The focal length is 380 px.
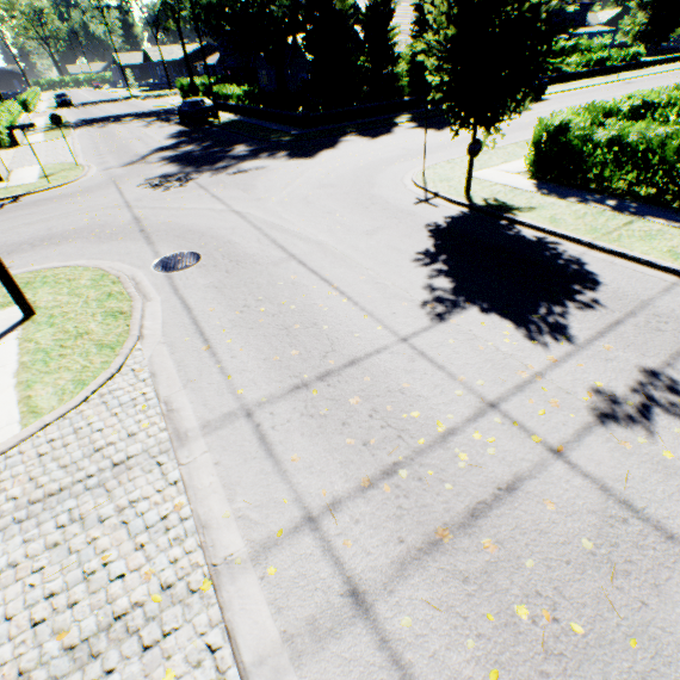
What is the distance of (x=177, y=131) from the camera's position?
88.6 feet

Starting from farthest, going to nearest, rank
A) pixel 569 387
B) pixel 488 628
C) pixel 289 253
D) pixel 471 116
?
pixel 471 116, pixel 289 253, pixel 569 387, pixel 488 628

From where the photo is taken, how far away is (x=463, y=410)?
16.3 ft

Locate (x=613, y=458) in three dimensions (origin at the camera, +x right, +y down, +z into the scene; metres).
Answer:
(3.08, 1.33, 4.27)

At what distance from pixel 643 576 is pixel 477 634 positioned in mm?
1592

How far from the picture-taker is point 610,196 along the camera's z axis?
10385 mm

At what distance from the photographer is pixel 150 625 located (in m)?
3.42

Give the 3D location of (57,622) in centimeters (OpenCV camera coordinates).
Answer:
(-246, 246, 349)

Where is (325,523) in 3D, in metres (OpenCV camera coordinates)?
(-0.15, 1.87, 3.99)

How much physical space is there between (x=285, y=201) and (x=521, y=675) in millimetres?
12342

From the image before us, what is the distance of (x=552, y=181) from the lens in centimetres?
1171

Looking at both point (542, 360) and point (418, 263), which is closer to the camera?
point (542, 360)

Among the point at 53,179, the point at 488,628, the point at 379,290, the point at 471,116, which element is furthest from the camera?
the point at 53,179

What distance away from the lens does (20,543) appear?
408 centimetres

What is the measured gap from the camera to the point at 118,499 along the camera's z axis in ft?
14.4

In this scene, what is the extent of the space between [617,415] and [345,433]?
11.2 ft

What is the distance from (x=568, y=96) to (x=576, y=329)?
30.6 m

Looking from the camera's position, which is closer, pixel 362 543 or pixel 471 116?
pixel 362 543

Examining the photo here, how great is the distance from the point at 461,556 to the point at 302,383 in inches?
117

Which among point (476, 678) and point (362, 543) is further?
point (362, 543)

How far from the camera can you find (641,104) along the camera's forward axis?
1289 centimetres

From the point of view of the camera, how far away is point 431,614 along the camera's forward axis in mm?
3301

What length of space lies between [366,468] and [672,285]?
6799 millimetres
